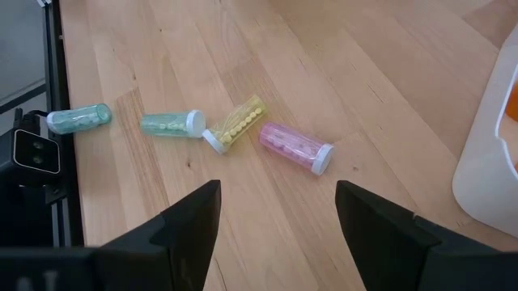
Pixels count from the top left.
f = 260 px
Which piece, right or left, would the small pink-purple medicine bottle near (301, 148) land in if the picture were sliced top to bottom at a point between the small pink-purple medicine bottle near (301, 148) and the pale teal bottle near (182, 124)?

right

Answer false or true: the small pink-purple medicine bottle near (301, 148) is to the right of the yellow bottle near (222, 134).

true

